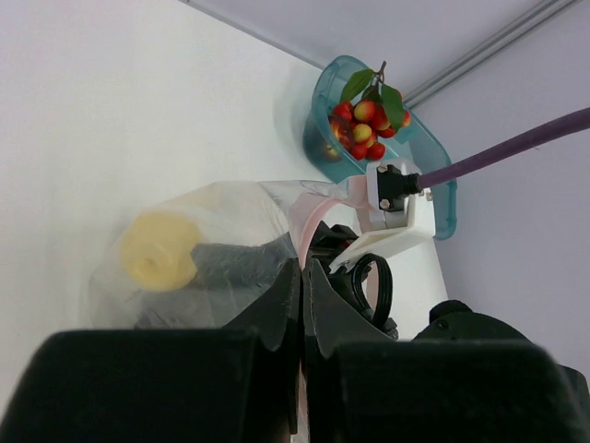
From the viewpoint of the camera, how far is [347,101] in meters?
0.677

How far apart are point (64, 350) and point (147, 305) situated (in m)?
0.357

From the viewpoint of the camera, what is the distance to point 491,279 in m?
0.726

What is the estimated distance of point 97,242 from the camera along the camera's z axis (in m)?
0.367

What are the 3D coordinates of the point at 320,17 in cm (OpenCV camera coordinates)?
(3.8, -37.6, 65.9)

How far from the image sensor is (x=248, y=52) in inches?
24.26

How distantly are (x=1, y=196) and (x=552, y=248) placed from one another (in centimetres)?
80.6

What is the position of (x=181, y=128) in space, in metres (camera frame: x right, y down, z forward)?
(-0.158, -0.124, 0.477)

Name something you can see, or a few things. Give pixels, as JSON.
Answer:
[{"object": "yellow lemon", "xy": [159, 250]}, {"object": "pink zip strip", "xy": [308, 216]}, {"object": "zip-top bag", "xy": [248, 213]}]

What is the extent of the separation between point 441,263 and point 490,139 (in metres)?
0.286

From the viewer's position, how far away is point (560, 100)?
66.3 cm

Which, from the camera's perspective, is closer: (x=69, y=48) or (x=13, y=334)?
(x=13, y=334)

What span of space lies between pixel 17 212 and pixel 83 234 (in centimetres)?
5.7

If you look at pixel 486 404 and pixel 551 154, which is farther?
pixel 551 154

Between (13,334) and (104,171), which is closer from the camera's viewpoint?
(13,334)

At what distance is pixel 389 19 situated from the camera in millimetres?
684

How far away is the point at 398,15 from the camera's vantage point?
26.69 inches

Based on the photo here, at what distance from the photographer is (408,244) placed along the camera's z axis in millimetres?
211
